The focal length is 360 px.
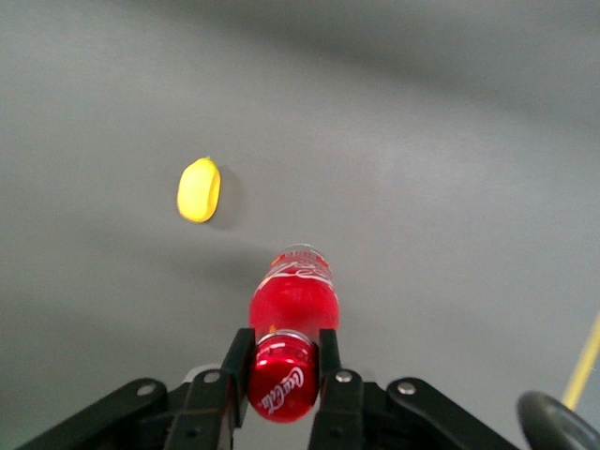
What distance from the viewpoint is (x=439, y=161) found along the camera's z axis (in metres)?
0.492

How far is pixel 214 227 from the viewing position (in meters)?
0.521

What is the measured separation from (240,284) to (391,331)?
22.9 centimetres

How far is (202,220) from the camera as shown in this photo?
486 mm

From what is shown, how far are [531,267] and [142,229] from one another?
558 mm

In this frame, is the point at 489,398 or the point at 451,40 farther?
the point at 489,398

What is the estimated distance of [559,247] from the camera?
19.46 inches

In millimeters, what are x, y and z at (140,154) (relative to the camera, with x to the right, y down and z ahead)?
(-236, -102, 517)

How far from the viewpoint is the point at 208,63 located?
497 millimetres

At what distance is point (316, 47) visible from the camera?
485 millimetres

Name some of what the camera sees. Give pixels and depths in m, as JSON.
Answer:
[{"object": "coke bottle", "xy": [292, 305], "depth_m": 0.167}]

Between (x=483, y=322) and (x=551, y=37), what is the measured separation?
394 millimetres

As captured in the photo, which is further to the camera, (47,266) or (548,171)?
(47,266)

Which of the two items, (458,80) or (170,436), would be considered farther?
(458,80)

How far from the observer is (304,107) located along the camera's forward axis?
0.495 meters

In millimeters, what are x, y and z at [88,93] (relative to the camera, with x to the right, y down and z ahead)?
(-309, -189, 512)

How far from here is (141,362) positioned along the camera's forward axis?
0.552 m

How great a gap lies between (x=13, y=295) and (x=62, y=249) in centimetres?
11.2
